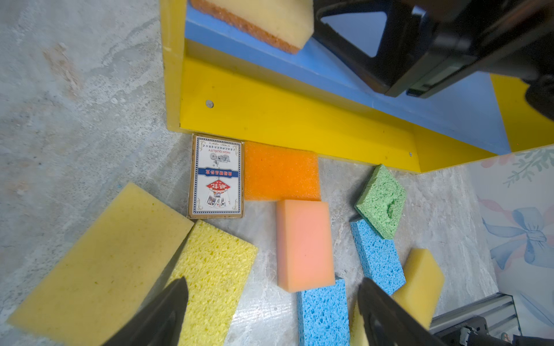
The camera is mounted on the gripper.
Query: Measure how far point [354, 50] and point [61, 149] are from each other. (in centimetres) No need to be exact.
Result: Around 26 cm
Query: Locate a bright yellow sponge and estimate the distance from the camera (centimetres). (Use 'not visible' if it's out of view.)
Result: [215, 263], 20 cm
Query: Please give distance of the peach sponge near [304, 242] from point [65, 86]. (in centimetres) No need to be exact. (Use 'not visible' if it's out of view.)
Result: Around 29 cm
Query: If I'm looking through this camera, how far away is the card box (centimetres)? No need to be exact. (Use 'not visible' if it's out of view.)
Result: Around 22 cm
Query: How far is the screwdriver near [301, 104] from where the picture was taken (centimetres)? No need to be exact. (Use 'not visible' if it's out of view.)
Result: not visible
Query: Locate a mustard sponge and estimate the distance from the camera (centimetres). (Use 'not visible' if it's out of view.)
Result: [99, 257], 16 cm
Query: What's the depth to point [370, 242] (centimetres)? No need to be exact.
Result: Around 31 cm
